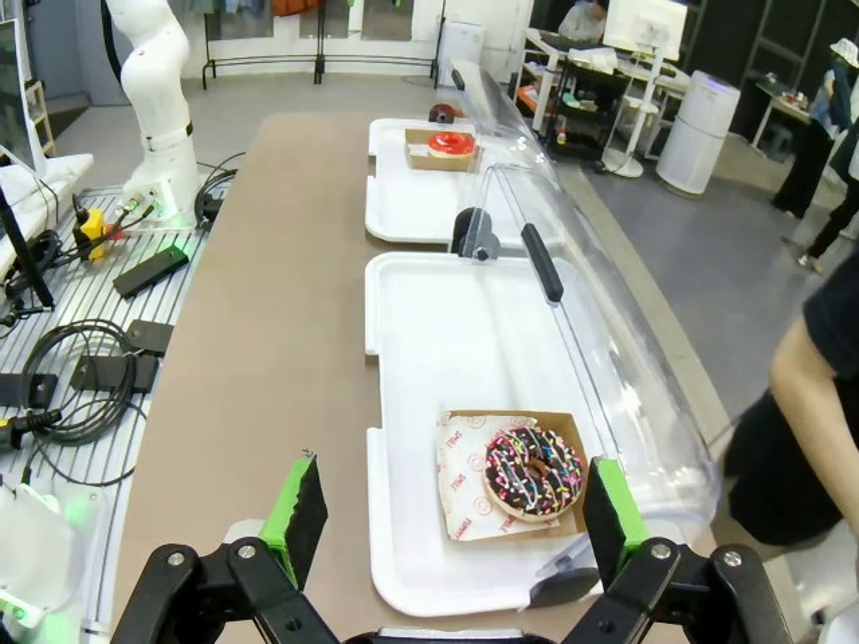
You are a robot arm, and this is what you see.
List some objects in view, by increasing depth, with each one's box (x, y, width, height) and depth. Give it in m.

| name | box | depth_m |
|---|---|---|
| clear plastic cover | [474, 165, 247, 377] | 0.304 |
| brown cardboard box | [450, 411, 139, 130] | 0.407 |
| chocolate sprinkle donut | [485, 428, 99, 93] | 0.416 |
| white tray | [366, 254, 237, 363] | 0.582 |
| clear plastic cover | [436, 60, 120, 151] | 0.596 |
| white tray | [366, 119, 156, 129] | 0.773 |
| red frosted donut | [428, 131, 47, 26] | 0.897 |
| brown cardboard box | [404, 129, 77, 43] | 0.942 |
| white computer monitor | [603, 0, 84, 60] | 2.453 |
| white air purifier | [656, 71, 85, 124] | 2.998 |
| white air purifier | [439, 21, 46, 65] | 3.667 |

